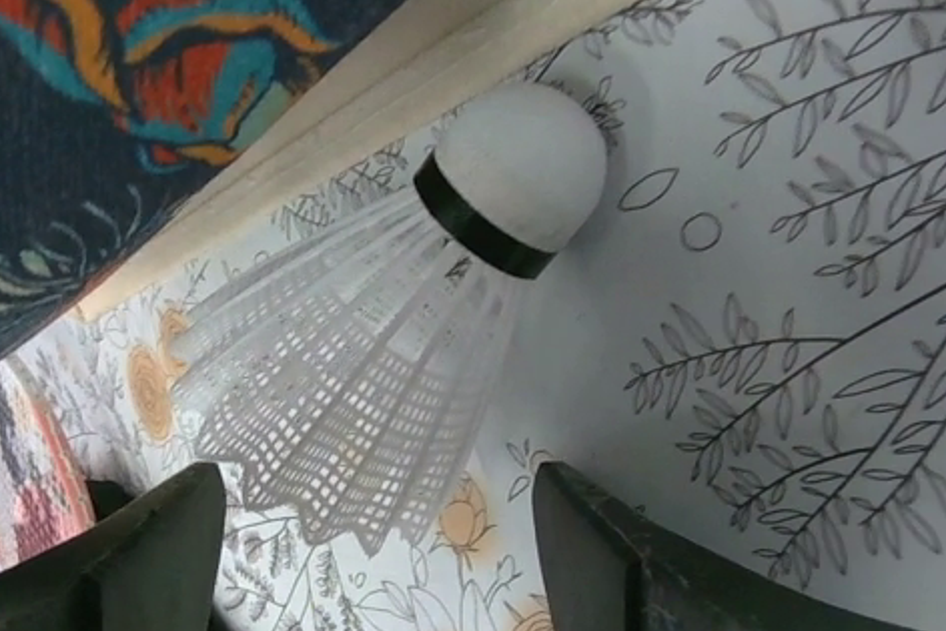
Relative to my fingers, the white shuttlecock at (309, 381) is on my left.
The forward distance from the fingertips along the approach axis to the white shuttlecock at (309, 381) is 0.8cm.
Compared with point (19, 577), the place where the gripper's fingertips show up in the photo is higher.
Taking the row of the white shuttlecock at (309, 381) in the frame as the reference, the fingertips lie below it.
